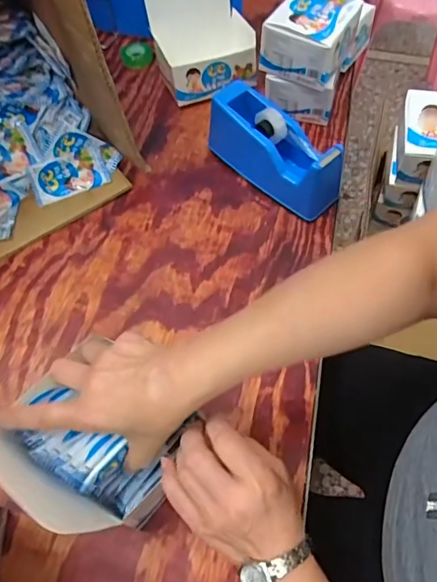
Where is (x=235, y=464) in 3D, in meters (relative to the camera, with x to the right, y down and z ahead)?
(0.013, 0.127, 0.355)

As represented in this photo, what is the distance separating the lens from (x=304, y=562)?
1.182ft

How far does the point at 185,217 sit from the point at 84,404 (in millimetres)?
339

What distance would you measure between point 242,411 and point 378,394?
0.225 metres

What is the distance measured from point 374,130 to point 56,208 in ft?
4.409

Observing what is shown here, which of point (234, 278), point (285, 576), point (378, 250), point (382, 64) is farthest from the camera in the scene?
point (382, 64)

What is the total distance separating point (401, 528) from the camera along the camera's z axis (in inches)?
15.12

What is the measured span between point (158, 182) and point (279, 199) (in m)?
0.183

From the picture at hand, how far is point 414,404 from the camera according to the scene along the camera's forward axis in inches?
24.21

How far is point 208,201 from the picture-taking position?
66.6cm

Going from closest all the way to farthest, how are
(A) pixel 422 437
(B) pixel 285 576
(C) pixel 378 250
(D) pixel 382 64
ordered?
(C) pixel 378 250 → (B) pixel 285 576 → (A) pixel 422 437 → (D) pixel 382 64

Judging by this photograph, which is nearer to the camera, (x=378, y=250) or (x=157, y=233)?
(x=378, y=250)

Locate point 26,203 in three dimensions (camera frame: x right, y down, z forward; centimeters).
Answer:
(-27.0, -12.5, 67.6)

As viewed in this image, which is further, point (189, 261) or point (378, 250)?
point (189, 261)

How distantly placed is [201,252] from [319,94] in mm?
314

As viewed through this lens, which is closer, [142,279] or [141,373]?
[141,373]

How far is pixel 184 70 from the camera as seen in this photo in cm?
72.1

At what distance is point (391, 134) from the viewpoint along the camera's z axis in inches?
60.55

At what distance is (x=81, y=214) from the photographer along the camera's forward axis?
2.226ft

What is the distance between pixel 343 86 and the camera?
31.68 inches

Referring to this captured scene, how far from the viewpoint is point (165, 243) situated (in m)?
0.638

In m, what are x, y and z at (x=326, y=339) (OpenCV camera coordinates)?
(0.079, 0.035, 0.341)

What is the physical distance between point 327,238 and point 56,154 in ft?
1.357
